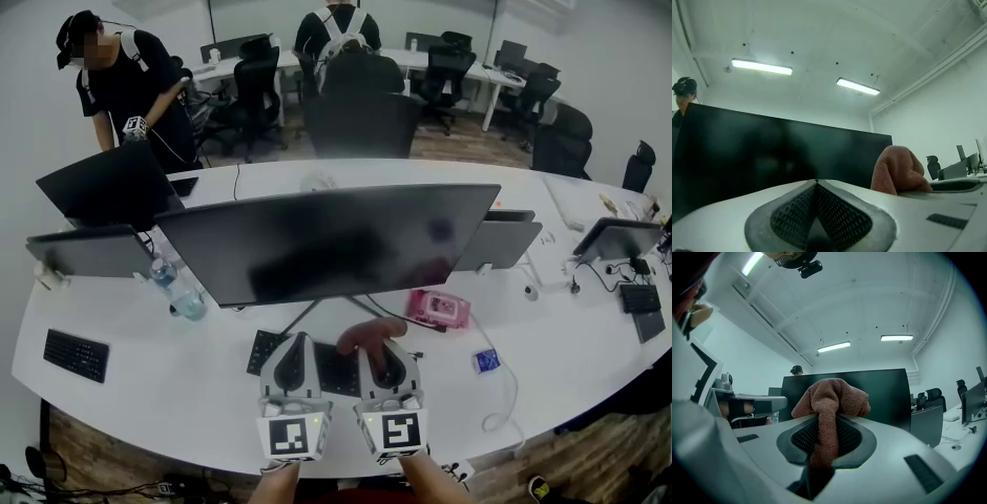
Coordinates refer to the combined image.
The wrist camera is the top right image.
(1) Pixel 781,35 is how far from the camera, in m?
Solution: 1.94m
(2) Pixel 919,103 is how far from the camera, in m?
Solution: 2.87m
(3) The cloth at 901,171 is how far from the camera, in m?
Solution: 0.12m
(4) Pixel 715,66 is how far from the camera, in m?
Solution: 2.20m
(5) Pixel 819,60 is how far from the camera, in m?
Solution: 2.64m
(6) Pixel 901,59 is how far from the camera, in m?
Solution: 2.64m
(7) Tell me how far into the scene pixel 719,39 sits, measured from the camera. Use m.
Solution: 1.64m
